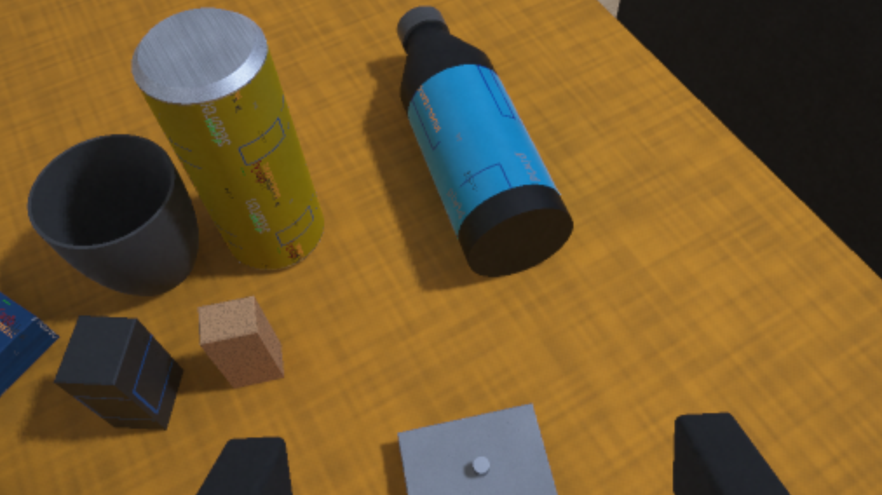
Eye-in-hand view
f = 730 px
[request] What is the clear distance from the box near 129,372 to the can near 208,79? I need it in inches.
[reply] 2.4 inches
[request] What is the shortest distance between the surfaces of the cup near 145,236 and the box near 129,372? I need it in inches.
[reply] 1.1 inches
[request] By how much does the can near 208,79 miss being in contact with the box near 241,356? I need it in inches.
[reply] 1.6 inches
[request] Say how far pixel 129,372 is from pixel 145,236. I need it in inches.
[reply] 2.4 inches
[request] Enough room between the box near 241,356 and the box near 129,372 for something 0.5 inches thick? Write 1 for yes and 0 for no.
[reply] 1
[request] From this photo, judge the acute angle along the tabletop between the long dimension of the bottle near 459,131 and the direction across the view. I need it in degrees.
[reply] 72 deg
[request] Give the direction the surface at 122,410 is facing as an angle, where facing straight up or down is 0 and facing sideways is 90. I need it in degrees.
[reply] 90 deg
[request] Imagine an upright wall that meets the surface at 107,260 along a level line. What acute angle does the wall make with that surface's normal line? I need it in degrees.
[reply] 89 deg
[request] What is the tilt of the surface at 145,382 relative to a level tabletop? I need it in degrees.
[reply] 90 deg
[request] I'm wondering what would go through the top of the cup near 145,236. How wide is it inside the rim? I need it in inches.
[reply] 2.5 inches
